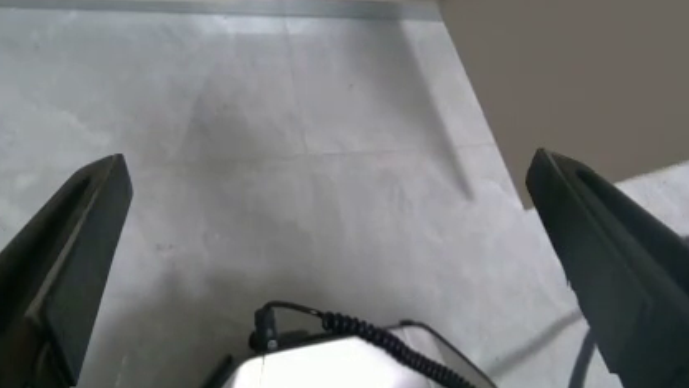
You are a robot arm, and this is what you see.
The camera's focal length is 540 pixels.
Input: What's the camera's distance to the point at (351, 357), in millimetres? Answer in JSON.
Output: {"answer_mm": 588}
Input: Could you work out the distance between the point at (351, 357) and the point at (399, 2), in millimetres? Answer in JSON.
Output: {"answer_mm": 616}
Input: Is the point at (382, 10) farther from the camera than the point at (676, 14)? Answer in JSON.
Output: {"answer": true}
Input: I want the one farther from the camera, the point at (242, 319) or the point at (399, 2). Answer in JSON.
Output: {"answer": "point at (399, 2)"}
